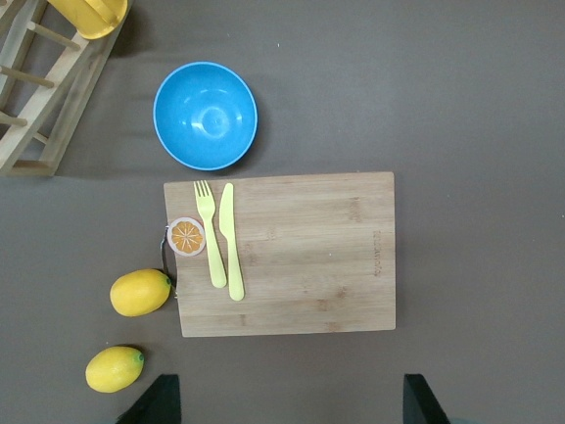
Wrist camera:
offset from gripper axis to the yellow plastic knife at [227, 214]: left by 4.6 inches and up by 2.5 inches
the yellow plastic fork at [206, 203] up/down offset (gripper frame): up by 3.2 inches
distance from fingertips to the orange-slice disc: 17.0 inches
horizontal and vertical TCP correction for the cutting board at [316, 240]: right by 0.4 inches and up by 1.0 inches
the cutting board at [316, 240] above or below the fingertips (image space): above
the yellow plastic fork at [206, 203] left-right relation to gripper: left
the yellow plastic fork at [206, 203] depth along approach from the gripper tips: 15.2 inches
